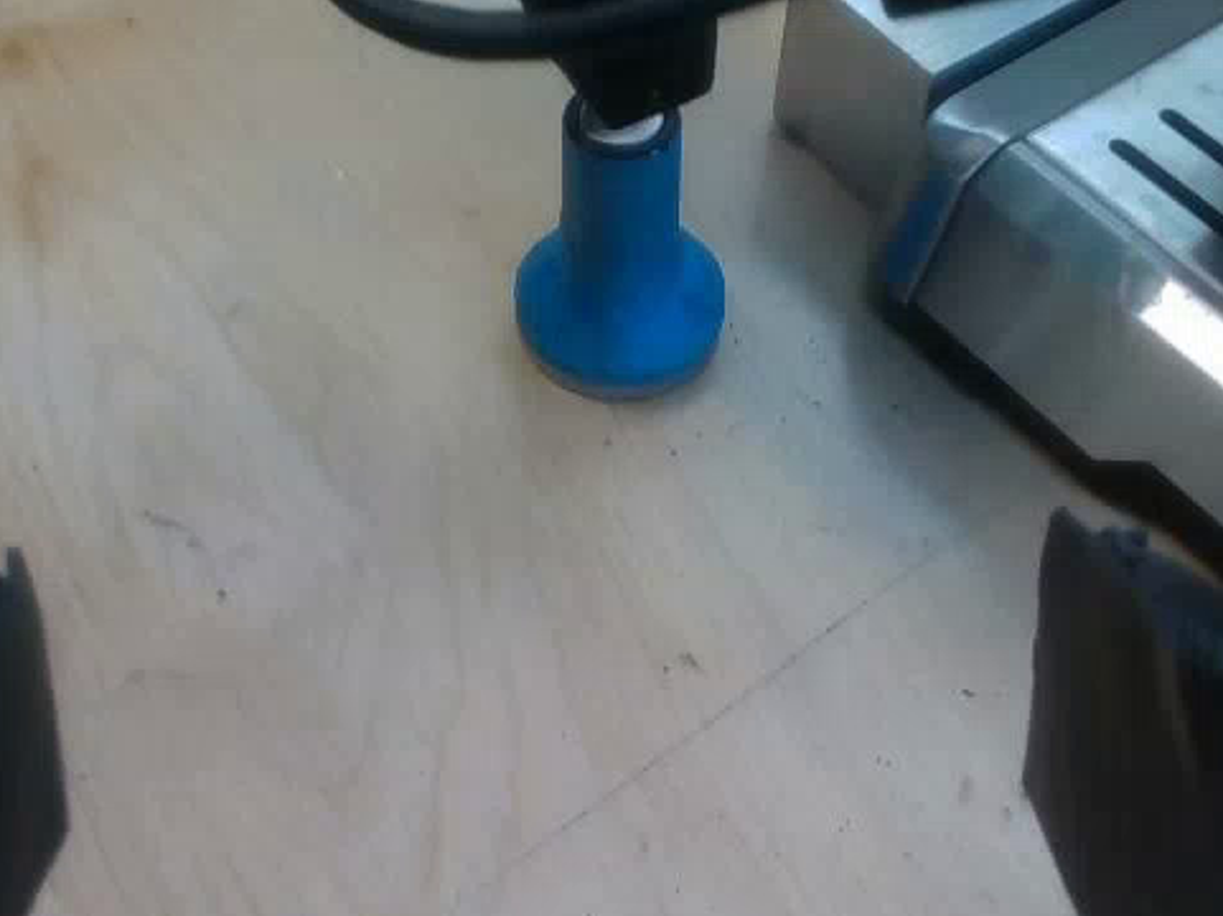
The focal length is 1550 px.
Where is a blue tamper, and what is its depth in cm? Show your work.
Position in the image: (619, 296)
Edge pixels: (535, 249), (705, 249)
Apparent size = 705 - 535 = 170 px
True size ≈ 4.1 cm
Distance = focal length · true size / apparent size = 1550 · 4.1 / 170 = 37.4 cm
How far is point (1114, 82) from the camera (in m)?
0.347
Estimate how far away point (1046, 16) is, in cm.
36.8
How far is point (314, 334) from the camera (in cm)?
38.0
